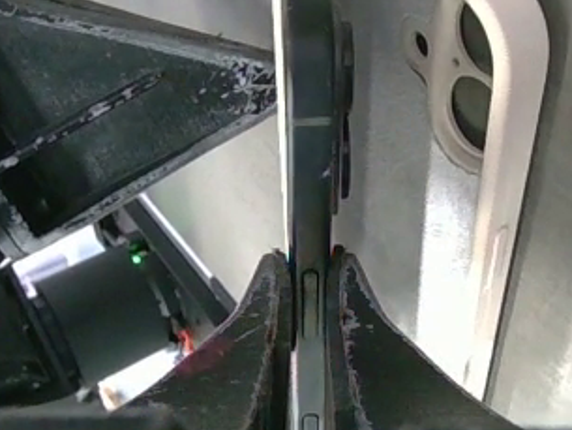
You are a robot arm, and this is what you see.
Which lies at the greater depth: pixel (x=512, y=359) or the white phone case at (x=520, y=68)?
Answer: Pixel (x=512, y=359)
What depth would a depth sensor at the camera report for pixel (x=417, y=301) (millimetres)?
Answer: ~199 mm
How much distance separates the camera from pixel (x=526, y=340) (millimetres)?
Answer: ~163 mm
Compute the norm of the vector from pixel (x=512, y=359) to pixel (x=526, y=340). In millimetres, please.
Answer: ~9 mm
I want to know how far pixel (x=370, y=130) is from the camera. In millimetres, please.
Answer: ~183 mm
Tell me the distance from the viewpoint to pixel (x=274, y=243). In millimetres, please.
Answer: ~272 mm
At what distance from the camera does pixel (x=210, y=79) appear (millimetres)?
Answer: ~193 mm
